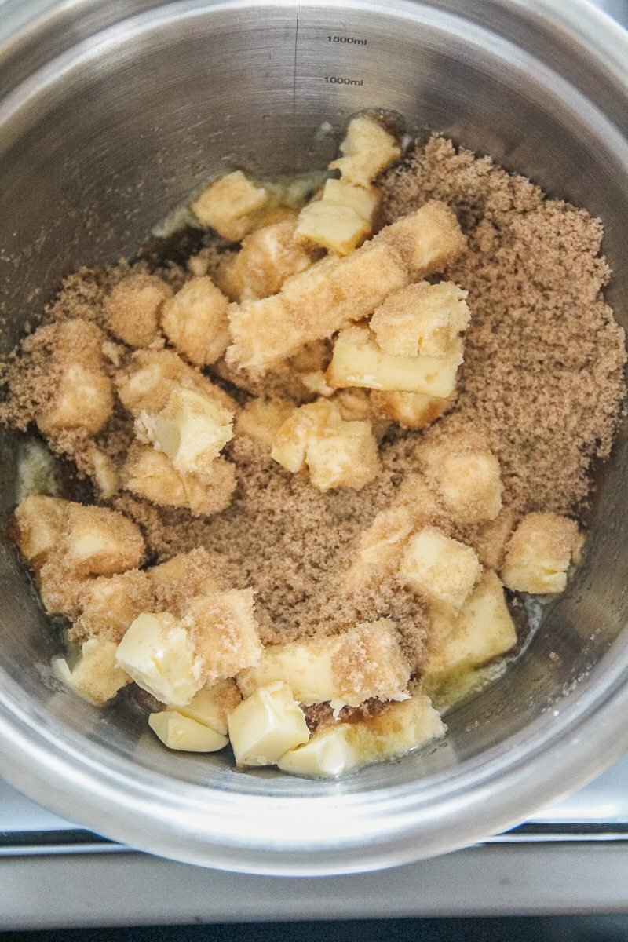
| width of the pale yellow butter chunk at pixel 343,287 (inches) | 0.8 |
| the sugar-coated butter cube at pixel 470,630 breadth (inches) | 0.9 |
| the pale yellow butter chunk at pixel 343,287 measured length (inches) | 2.9 |
